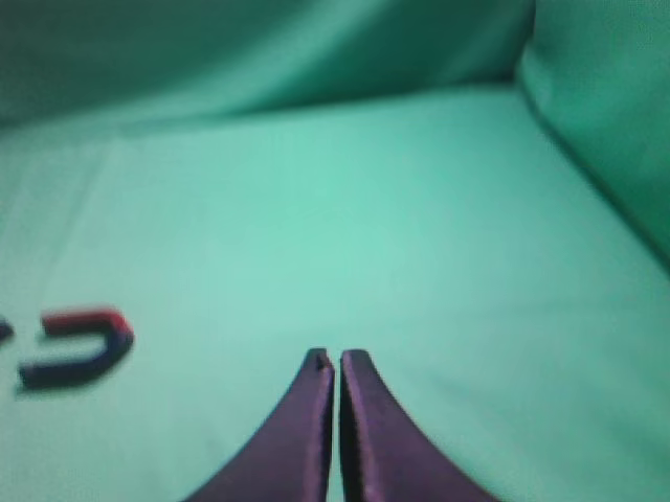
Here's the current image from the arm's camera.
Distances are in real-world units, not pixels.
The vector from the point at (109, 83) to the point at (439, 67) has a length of 16.3 in.
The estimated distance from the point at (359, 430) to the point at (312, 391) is 0.5 in.
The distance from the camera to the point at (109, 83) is 25.3 in.
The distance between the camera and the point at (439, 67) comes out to 26.1 in.
